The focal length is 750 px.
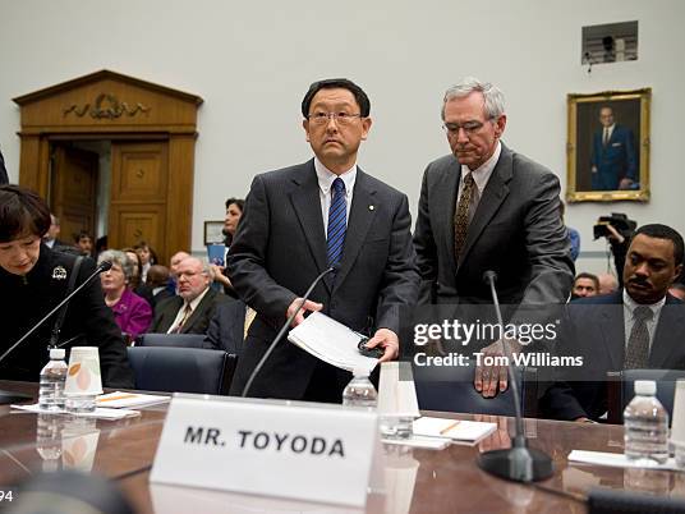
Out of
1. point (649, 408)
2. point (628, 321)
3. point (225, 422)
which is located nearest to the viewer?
point (225, 422)

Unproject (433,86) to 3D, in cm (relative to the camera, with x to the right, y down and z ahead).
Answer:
(91, -171, 751)

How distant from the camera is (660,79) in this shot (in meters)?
6.82

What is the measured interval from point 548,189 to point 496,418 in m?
0.89

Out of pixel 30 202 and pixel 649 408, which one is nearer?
pixel 649 408

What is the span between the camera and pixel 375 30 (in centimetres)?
768

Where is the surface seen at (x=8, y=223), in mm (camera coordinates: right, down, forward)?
(-998, -101, 2216)

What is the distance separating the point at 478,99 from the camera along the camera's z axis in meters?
2.30

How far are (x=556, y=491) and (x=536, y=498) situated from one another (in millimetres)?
55

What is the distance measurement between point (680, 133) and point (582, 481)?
639 cm

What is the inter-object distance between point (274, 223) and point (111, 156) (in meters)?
6.84

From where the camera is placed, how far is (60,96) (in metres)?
8.43

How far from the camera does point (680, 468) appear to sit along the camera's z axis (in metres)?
1.25

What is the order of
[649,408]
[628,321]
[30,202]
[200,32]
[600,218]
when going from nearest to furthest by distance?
[649,408] < [30,202] < [628,321] < [600,218] < [200,32]

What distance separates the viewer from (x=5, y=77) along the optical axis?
8569 millimetres

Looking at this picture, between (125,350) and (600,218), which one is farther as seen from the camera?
(600,218)

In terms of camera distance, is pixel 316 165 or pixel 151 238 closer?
pixel 316 165

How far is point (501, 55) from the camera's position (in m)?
7.28

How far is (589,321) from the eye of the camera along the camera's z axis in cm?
278

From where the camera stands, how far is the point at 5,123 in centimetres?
858

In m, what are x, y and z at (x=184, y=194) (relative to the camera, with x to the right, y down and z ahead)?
(-1.72, -0.68, 8.14)

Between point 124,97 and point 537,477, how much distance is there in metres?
7.94

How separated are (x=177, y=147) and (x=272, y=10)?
1795mm
